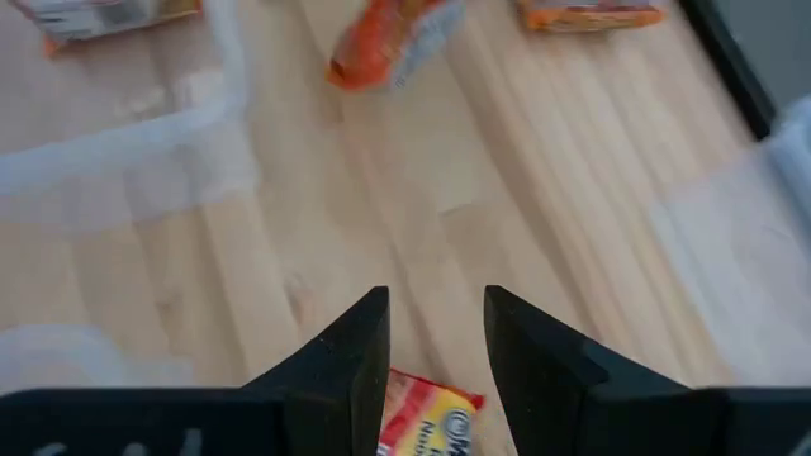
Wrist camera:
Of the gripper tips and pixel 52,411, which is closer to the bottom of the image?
pixel 52,411
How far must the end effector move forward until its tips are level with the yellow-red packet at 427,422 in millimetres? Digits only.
127
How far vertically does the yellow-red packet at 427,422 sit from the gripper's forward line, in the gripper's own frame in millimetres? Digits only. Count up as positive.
-172
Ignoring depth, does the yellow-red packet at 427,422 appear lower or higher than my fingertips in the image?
lower
